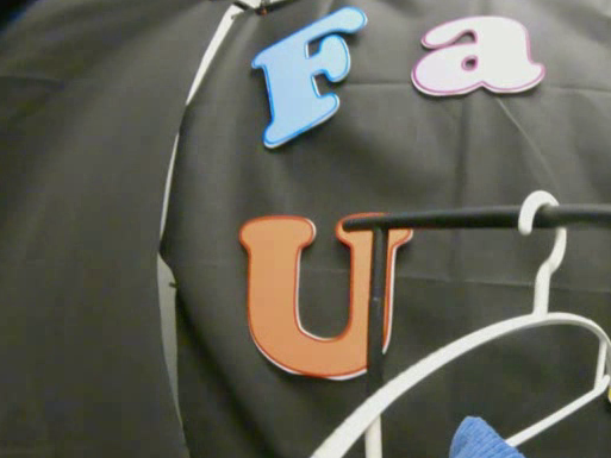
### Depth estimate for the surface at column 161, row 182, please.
703 millimetres

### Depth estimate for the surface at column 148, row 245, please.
667 millimetres

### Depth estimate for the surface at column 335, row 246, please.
604 millimetres

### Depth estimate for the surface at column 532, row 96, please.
503 millimetres

